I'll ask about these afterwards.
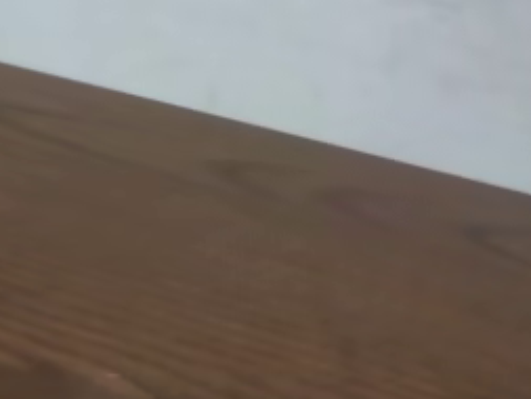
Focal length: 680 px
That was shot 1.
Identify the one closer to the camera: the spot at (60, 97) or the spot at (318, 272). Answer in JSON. {"value": "spot at (318, 272)"}
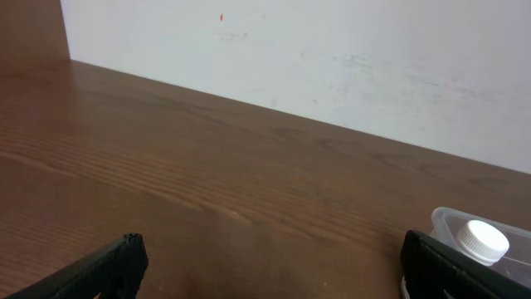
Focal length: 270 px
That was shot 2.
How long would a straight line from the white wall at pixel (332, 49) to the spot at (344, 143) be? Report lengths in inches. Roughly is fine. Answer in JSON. {"value_in": 8}
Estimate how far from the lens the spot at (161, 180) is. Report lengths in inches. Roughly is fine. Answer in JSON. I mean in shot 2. {"value_in": 14}
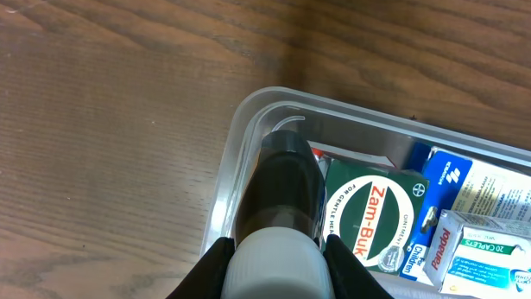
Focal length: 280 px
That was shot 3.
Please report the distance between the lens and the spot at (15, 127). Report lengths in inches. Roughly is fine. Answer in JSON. {"value_in": 9}
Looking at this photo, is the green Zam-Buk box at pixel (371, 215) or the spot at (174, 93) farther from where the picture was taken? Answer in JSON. {"value": "spot at (174, 93)"}
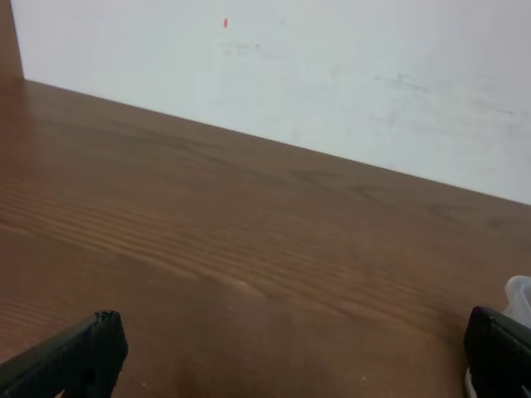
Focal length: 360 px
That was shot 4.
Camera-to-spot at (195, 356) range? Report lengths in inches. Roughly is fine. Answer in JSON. {"value_in": 11}
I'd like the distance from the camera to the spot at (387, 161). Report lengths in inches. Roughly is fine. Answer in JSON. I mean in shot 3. {"value_in": 8}
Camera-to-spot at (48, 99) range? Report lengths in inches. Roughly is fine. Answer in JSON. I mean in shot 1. {"value_in": 23}
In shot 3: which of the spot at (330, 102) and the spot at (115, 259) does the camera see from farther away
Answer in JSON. {"value": "spot at (115, 259)"}
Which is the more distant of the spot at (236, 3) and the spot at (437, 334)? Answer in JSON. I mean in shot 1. {"value": "spot at (236, 3)"}
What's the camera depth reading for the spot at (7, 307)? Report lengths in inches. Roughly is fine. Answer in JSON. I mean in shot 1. {"value_in": 14}
